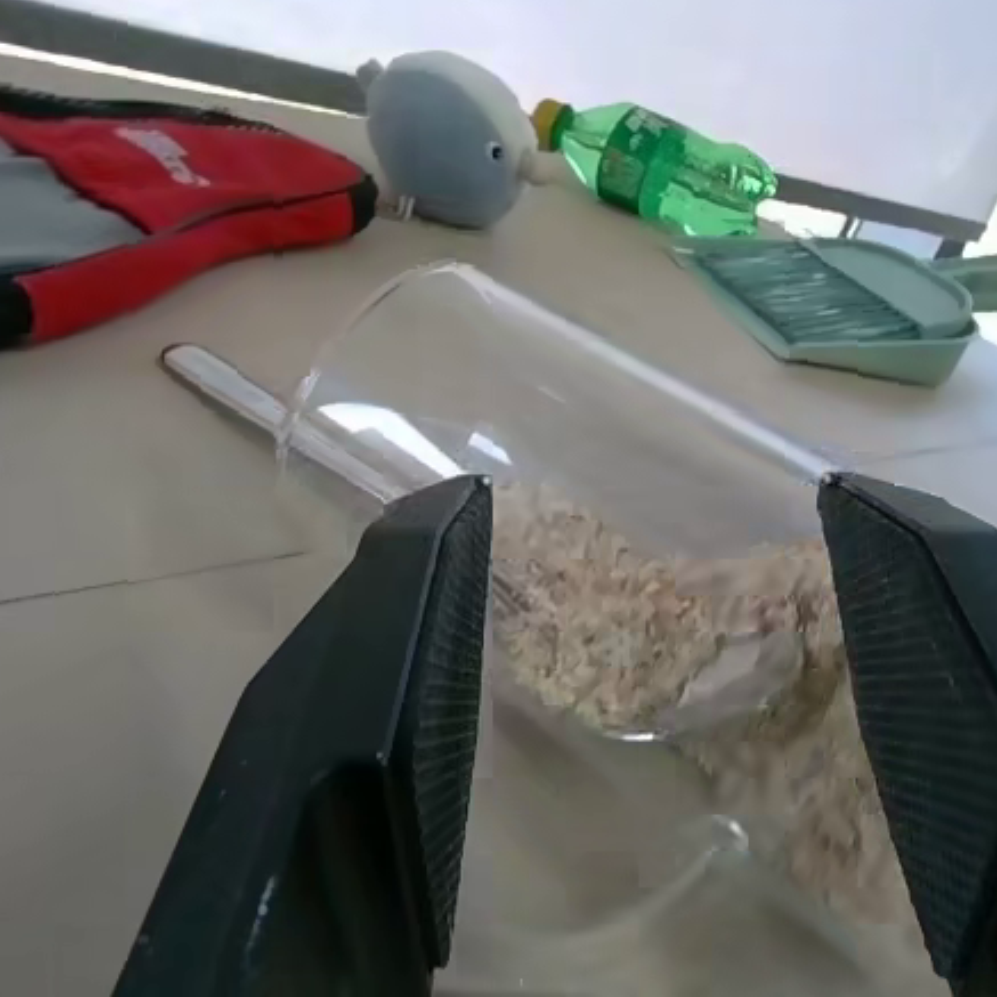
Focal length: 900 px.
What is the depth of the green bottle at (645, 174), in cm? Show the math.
True size ~ 6.0 cm
Edges: (631, 210), (667, 119)
Apparent size = sqrt((667 - 631)**2 + (210 - 119)**2) = 98 px
Distance from the camera = focal length * true size / apparent size = 900 * 6.0 / 98 = 55.1 cm
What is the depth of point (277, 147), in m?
0.343
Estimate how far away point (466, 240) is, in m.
0.401
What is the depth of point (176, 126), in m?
0.328
